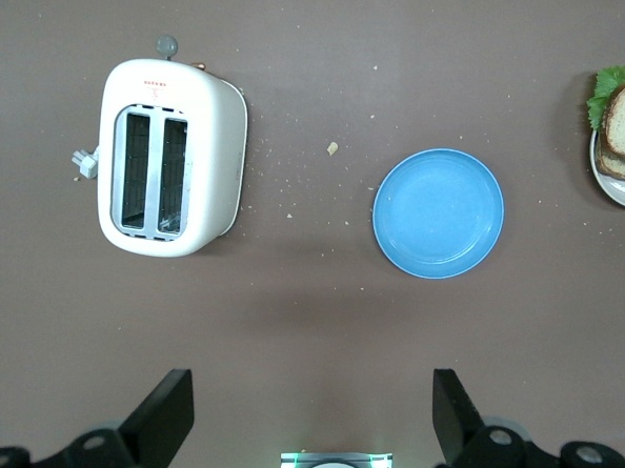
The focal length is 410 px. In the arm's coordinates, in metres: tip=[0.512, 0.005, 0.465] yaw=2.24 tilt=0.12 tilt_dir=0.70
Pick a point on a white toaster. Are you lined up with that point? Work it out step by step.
White toaster: pixel (174, 121)
Spot straight below the gripper: (332, 199)
Gap right in the picture ≈ -0.176 m
Gap up in the picture ≈ 0.116 m
Picture right, in the arm's axes = (cos(yaw), sin(yaw)) = (cos(2.24), sin(2.24)) = (-0.620, 0.784)
Picture up, in the arm's axes = (-sin(yaw), cos(yaw)) = (-0.784, -0.620)
Move = gap right · picture right + gap up · picture up = -0.176 · (-0.620, 0.784) + 0.116 · (-0.784, -0.620) = (0.018, -0.210) m
Goal = tip + move = (0.512, 0.005) + (0.018, -0.210) = (0.530, -0.205) m
Distance to move = √(0.018² + (-0.210)²) = 0.211 m
Lined up (within 0.02 m)? 0.211 ≥ 0.02, so no
